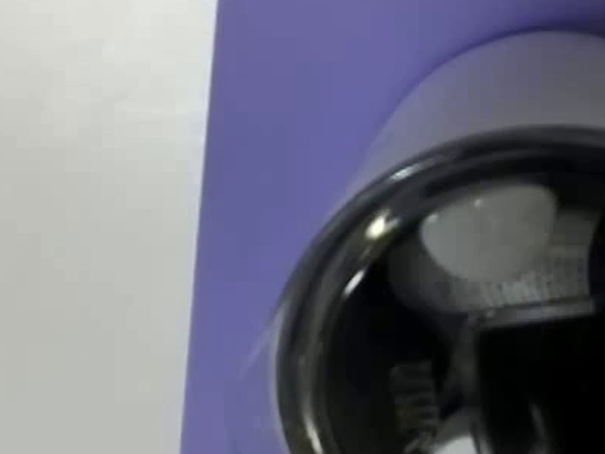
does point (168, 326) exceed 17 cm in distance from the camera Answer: Yes.
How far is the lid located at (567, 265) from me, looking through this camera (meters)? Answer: 0.171 m from the camera.
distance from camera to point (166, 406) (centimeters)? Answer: I'd say 29.5 cm.
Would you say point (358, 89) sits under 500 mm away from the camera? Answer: Yes.
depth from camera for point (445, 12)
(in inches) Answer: It's roughly 9.7 in from the lens.
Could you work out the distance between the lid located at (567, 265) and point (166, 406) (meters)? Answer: Estimated: 0.151 m.
